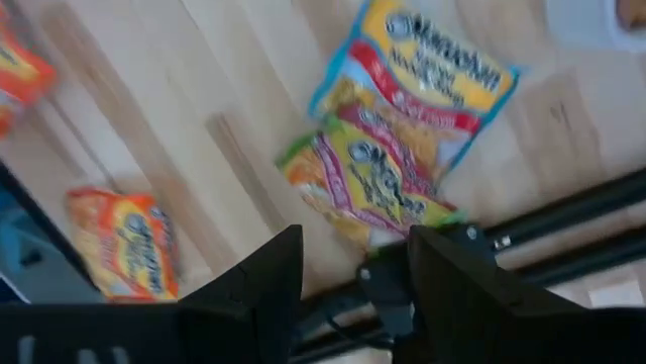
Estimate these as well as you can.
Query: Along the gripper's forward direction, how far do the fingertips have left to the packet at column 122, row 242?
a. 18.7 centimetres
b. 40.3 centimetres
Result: a
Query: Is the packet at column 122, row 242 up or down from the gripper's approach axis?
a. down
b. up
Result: a
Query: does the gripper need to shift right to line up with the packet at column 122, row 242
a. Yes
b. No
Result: b
